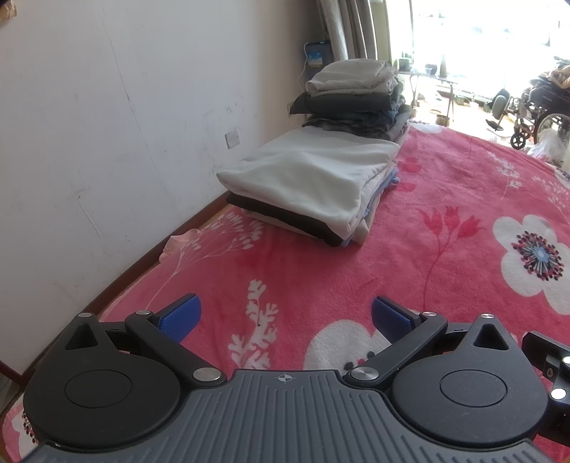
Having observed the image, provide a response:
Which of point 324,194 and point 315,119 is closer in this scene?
point 324,194

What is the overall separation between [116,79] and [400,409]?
114.5 centimetres

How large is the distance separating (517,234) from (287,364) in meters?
0.46

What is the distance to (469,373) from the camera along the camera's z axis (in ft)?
0.18

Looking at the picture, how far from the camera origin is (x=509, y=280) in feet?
0.99

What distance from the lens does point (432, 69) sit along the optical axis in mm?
1585

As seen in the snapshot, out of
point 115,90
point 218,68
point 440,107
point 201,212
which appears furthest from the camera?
point 440,107

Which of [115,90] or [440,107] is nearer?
[115,90]

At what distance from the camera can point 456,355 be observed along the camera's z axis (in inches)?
2.48

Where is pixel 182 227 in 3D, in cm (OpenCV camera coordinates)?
(-50.4, -3.9, 123.8)

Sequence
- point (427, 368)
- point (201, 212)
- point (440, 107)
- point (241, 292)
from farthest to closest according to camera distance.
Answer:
point (440, 107) > point (201, 212) > point (241, 292) > point (427, 368)

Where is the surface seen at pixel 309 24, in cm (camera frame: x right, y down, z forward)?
(14.2, -134.0, 132.0)

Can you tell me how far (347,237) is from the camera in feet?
1.17

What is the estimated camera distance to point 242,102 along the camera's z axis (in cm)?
124.0

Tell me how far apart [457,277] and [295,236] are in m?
0.26

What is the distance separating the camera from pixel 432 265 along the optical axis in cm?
35.2

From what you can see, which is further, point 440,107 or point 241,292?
point 440,107

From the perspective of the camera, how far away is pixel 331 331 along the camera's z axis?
308mm

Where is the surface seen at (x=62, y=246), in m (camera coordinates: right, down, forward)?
(-0.880, 0.044, 0.786)

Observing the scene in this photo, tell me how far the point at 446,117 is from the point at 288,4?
5.365ft

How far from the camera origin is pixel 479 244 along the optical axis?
1.196 ft

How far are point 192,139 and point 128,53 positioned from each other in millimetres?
507

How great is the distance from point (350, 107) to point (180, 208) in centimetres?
92.9
